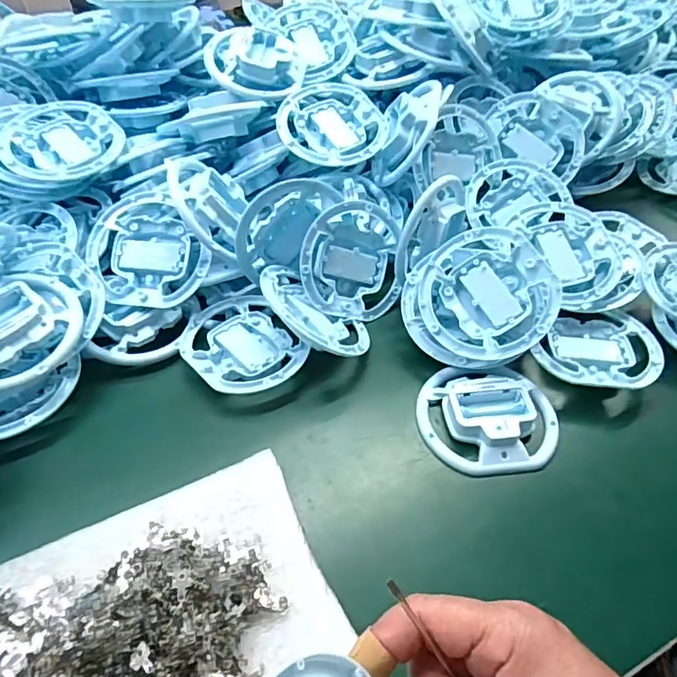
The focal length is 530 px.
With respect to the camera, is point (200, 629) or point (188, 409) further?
point (188, 409)

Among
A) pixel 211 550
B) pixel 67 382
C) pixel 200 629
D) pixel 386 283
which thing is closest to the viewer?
pixel 200 629

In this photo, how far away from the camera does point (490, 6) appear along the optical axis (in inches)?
23.05

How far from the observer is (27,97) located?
1.763 ft

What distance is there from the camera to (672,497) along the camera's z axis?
1.220 feet

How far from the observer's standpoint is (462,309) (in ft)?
1.411

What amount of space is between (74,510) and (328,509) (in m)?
0.182

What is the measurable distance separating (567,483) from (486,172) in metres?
0.309

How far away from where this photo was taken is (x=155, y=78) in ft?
1.867

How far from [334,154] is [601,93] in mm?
303

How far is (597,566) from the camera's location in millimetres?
341

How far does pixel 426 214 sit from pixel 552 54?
1.008 feet

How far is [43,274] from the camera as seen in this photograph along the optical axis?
1.412ft

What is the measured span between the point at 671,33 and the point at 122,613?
3.123 ft

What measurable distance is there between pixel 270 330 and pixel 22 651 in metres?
0.275

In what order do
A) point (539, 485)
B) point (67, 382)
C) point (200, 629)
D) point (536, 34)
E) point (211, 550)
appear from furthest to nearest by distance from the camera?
point (536, 34)
point (67, 382)
point (539, 485)
point (211, 550)
point (200, 629)

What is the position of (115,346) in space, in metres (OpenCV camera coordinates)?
(-0.184, 0.006, 0.434)

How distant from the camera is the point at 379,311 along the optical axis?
485 mm

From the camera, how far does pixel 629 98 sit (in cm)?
57.9

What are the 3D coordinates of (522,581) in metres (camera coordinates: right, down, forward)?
(0.116, 0.154, 0.331)

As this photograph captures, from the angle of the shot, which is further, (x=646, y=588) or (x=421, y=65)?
(x=421, y=65)

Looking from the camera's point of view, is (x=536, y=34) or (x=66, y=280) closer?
(x=66, y=280)

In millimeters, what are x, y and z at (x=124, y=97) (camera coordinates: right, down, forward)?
(-226, -254, 555)
